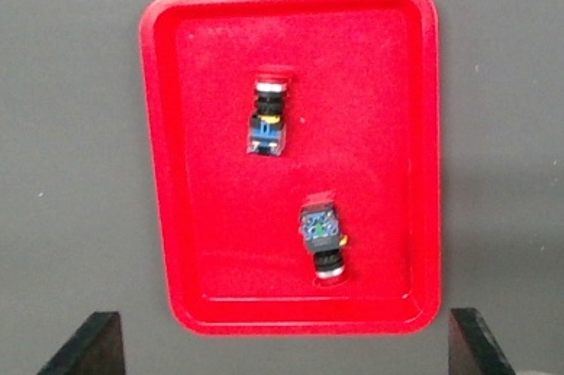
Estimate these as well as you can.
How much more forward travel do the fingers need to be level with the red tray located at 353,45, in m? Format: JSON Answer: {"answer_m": 0.370}
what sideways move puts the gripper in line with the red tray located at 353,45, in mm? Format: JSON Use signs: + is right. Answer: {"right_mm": 37}
